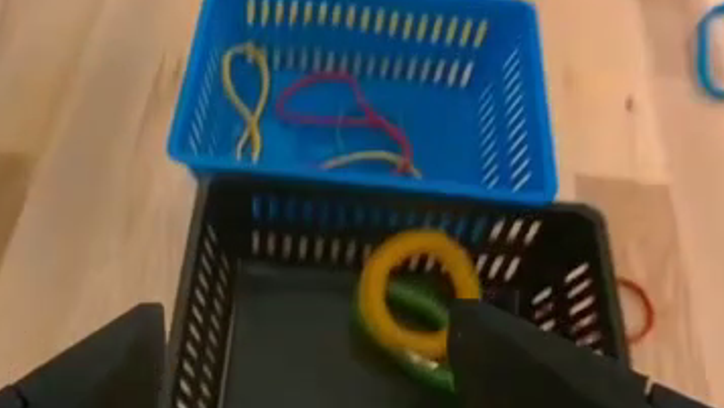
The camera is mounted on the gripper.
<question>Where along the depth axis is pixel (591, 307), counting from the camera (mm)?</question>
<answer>Maybe 249 mm.</answer>
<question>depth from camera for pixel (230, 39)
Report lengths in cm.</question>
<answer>Maybe 32.4 cm.</answer>
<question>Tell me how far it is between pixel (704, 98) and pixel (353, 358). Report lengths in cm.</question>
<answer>Somewhere around 24.5 cm.</answer>
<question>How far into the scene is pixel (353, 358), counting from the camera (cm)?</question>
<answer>It's roughly 27.6 cm from the lens.</answer>
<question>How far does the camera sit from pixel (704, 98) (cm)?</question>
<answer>It's roughly 38.3 cm from the lens.</answer>
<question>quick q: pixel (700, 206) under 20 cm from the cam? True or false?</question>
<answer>False</answer>
